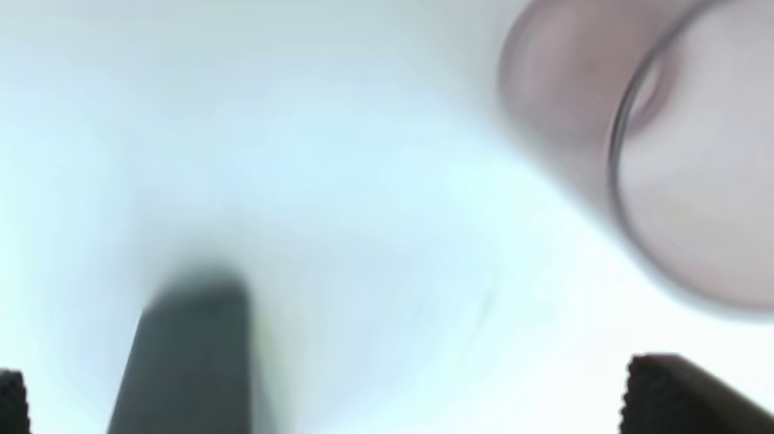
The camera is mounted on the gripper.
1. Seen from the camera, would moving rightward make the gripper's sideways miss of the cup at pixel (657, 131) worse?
no
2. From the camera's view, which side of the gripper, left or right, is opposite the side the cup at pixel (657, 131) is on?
left
